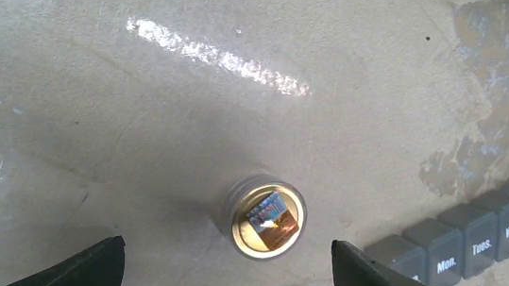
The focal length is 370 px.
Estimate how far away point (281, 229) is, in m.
0.172
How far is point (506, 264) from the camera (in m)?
0.280
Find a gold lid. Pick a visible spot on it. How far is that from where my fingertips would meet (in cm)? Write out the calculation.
Where the fingertips would meet: pixel (226, 247), depth ≈ 14.8 cm
Gold lid: pixel (246, 237), depth ≈ 16.7 cm
Ahead = object depth - fingertip depth = 16.7 - 14.8 = 1.9 cm
Right of the fingertips ≈ 0.8 cm
Down from the fingertips ≈ -0.1 cm
Straight-line distance = √(ahead² + right² + down²) = √(1.9² + 0.8² + (-0.1)²) = 2.1 cm
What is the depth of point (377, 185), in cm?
20.6
